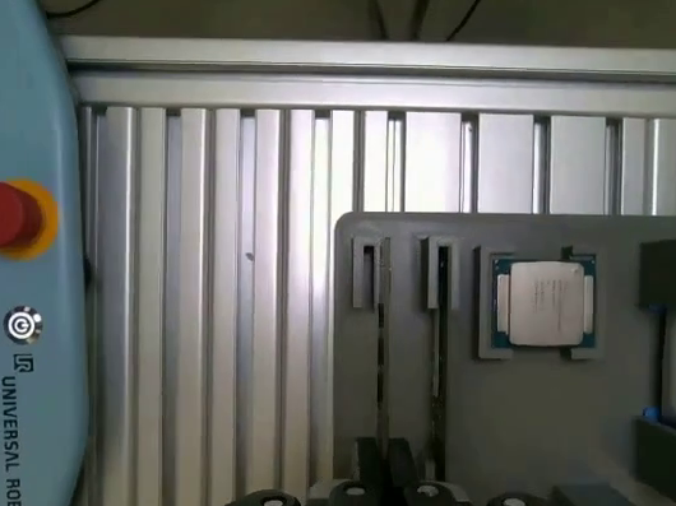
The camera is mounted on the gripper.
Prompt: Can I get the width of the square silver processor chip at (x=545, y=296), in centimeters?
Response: Best guess: 4.7 cm.

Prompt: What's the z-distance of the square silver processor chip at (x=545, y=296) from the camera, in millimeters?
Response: 249 mm, roughly.

